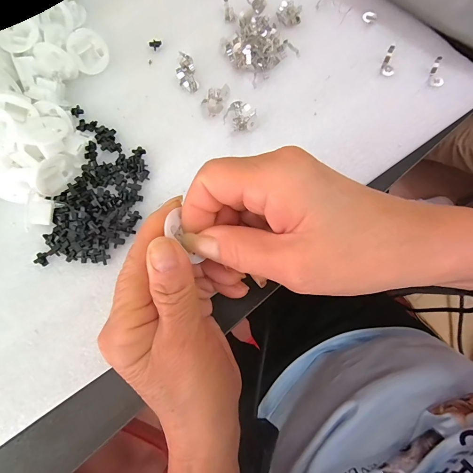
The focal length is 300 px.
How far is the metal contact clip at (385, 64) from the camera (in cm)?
25.0
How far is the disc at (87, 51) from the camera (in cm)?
25.1
